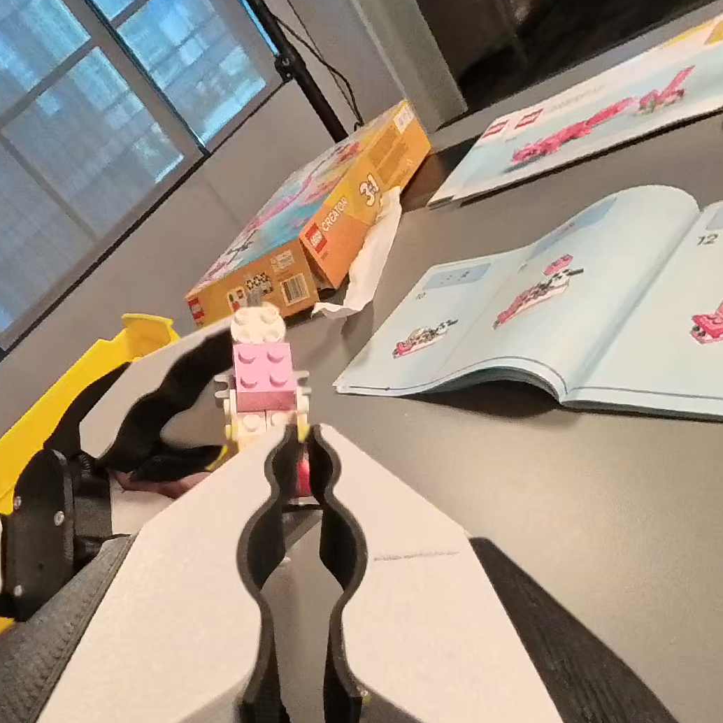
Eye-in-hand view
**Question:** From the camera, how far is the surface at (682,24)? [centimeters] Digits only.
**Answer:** 52.7

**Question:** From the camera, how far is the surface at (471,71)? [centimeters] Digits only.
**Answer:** 399.2

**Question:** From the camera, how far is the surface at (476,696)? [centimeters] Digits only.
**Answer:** 6.4

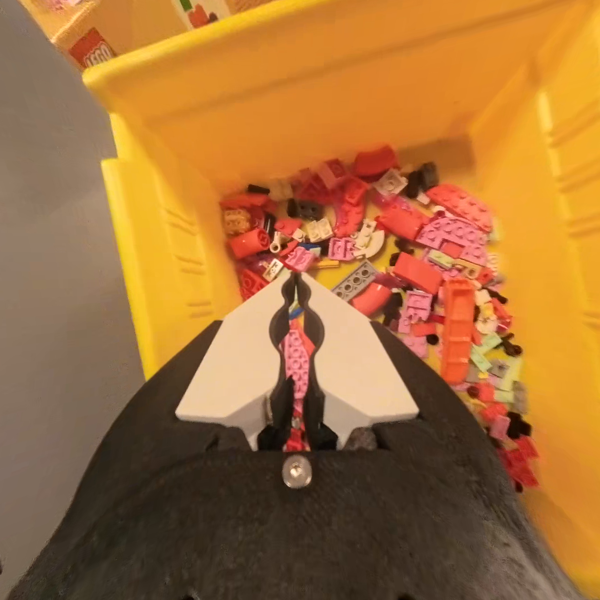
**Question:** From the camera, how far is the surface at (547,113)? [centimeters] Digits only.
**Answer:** 12.7

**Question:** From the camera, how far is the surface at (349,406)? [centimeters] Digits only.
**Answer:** 6.6

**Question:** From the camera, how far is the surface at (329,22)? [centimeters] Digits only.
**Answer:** 9.7

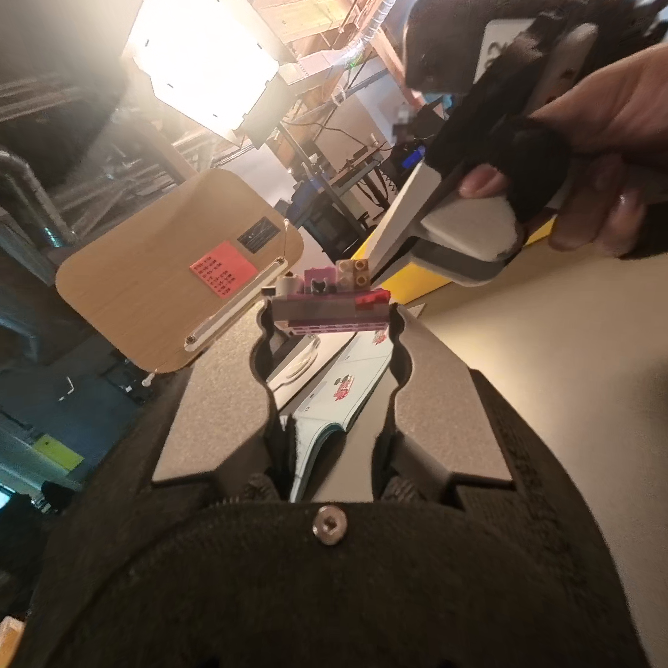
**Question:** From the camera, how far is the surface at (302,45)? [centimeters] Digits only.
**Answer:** 459.9

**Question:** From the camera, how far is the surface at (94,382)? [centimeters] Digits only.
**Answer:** 485.4

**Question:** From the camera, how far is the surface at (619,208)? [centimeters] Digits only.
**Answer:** 12.6

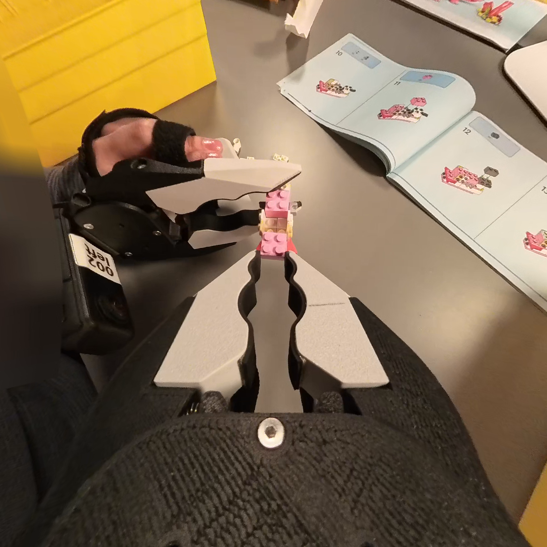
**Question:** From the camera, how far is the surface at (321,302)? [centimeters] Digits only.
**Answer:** 9.3

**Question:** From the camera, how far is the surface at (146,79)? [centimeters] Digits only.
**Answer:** 26.1

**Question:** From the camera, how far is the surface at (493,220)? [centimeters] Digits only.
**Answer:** 22.1

